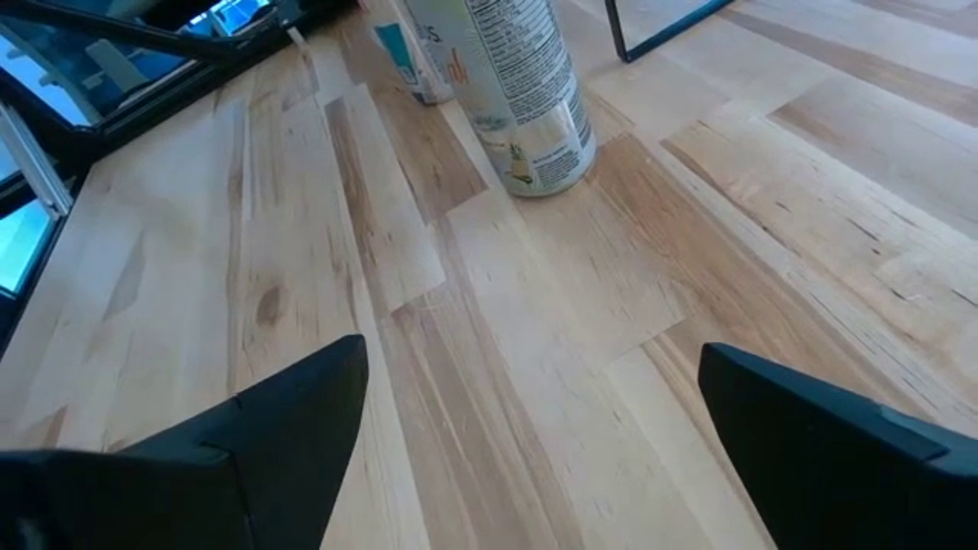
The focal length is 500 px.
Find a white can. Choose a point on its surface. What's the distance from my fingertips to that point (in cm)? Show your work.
Where the fingertips would meet: pixel (545, 360), depth ≈ 10.9 cm
White can: pixel (494, 40), depth ≈ 20.1 cm
Ahead = object depth − fingertip depth = 20.1 − 10.9 = 9.2 cm
Right of the fingertips ≈ -1.2 cm
Down from the fingertips ≈ -11.4 cm
Distance = √(ahead² + right² + down²) = √(9.2² + (-1.2)² + (-11.4)²) = 14.7 cm
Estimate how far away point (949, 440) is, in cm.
6.6
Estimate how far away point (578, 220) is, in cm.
25.0
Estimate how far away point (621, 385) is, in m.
0.190
